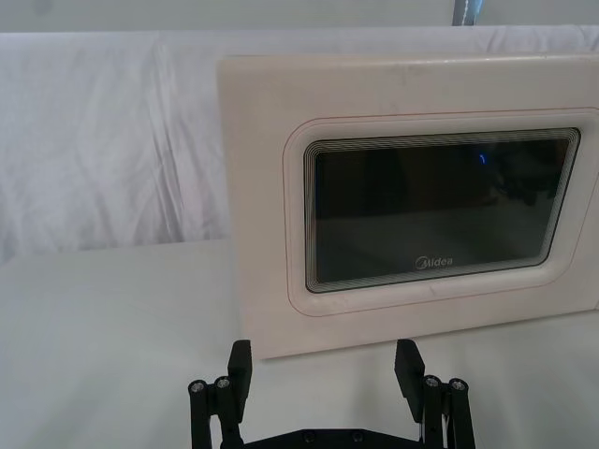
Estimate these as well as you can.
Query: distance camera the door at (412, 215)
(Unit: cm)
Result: ~30.0 centimetres
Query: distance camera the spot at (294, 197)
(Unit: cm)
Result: ~26.5 centimetres
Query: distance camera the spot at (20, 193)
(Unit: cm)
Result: ~57.6 centimetres
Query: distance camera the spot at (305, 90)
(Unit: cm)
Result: ~23.5 centimetres
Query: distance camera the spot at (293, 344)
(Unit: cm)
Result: ~32.3 centimetres
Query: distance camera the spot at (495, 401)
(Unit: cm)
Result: ~29.5 centimetres
